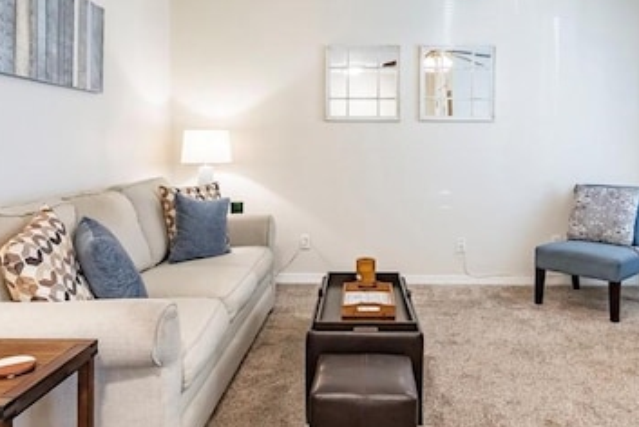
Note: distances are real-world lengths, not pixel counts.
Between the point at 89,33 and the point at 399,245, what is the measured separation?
2.79m

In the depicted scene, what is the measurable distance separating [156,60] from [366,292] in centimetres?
275

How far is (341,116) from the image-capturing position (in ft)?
14.8

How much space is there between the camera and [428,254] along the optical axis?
15.0 ft

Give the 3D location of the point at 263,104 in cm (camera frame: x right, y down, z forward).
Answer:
(-47, -94, 457)

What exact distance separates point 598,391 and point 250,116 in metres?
3.24

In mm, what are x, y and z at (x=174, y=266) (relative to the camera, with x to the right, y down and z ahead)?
(-813, 288, 3225)

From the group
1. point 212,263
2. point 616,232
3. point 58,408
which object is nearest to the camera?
point 58,408

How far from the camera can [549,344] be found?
126 inches

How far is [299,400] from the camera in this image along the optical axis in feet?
8.49

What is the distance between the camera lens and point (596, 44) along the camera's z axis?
4227mm

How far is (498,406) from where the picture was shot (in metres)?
2.48

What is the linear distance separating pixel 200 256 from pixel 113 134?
3.42ft

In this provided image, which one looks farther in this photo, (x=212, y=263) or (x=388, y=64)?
(x=388, y=64)

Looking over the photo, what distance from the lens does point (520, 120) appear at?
436cm

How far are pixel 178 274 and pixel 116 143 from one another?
1.23 meters

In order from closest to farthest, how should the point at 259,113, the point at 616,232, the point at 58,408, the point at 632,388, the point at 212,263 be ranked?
the point at 58,408, the point at 632,388, the point at 212,263, the point at 616,232, the point at 259,113

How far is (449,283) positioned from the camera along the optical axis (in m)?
4.57

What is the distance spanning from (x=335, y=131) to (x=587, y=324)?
7.83 ft

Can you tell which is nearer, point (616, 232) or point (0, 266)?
point (0, 266)

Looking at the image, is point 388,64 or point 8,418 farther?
point 388,64

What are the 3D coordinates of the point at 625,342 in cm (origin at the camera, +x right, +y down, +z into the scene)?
(183, 77, 320)

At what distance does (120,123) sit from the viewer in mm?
3791
